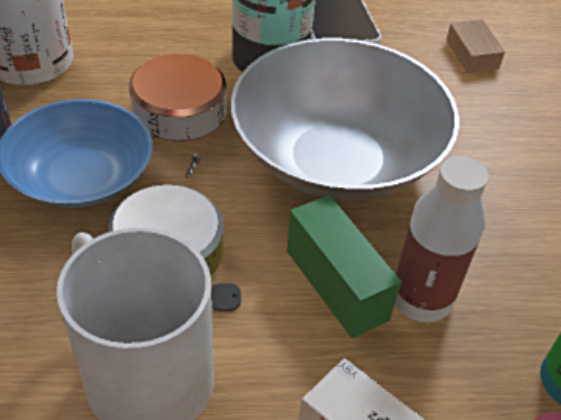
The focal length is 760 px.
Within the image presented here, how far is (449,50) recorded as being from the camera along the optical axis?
0.796m

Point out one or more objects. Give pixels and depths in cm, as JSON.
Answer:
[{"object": "phone", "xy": [341, 8], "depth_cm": 82.2}]

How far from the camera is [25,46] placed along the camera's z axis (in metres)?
0.687

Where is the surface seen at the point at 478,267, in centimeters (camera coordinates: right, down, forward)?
(15.6, 4.7, 60.2)

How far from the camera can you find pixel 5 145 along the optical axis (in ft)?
2.057

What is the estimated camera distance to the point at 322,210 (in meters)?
0.570

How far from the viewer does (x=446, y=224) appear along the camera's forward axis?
1.619 ft

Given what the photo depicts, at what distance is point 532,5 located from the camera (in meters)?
0.861

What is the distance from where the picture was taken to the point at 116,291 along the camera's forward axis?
50.0 cm

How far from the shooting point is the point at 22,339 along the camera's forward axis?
534 millimetres
